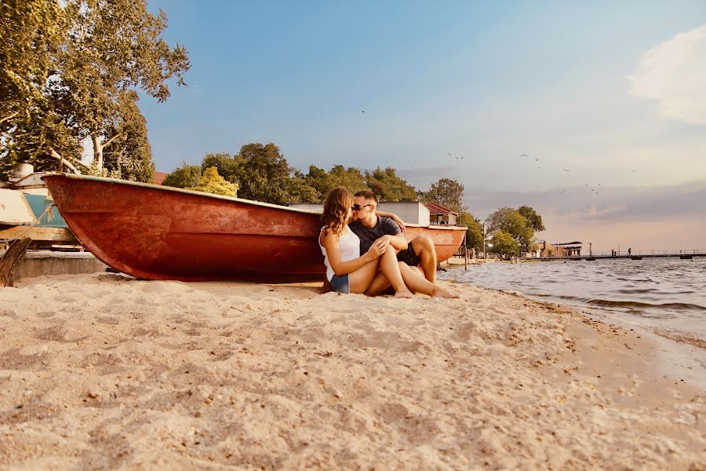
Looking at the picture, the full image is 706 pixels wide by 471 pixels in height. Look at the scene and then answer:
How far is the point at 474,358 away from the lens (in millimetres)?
2363

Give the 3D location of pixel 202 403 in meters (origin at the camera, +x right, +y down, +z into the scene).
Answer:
(-0.57, 0.64, 1.59)

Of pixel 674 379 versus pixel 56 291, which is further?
pixel 56 291

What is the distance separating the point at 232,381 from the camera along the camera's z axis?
1821 millimetres

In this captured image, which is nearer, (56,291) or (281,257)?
(56,291)

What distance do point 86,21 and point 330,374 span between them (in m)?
21.7

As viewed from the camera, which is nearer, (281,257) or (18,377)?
(18,377)

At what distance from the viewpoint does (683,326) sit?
4449 mm

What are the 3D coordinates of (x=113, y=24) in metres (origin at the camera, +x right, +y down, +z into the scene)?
(-10.92, -9.60, 19.06)

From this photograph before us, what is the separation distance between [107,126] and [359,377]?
22.8 meters

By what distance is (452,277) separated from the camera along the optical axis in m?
15.6

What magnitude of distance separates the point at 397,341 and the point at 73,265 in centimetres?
652

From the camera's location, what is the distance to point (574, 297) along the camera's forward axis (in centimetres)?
754

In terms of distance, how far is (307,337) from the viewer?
2590mm

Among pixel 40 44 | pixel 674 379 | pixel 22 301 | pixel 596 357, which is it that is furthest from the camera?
pixel 40 44

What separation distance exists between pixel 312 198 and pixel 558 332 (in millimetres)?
35722

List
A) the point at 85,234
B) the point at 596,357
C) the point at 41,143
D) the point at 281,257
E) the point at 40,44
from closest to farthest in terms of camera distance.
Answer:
1. the point at 596,357
2. the point at 85,234
3. the point at 281,257
4. the point at 40,44
5. the point at 41,143

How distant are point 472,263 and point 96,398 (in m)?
50.9

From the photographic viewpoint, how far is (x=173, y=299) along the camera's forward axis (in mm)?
3828

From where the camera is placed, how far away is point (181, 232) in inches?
198

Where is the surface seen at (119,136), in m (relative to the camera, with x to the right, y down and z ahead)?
(-12.08, -5.09, 21.64)

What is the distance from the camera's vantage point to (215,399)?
5.34 feet

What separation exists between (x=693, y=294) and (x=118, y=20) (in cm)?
2319
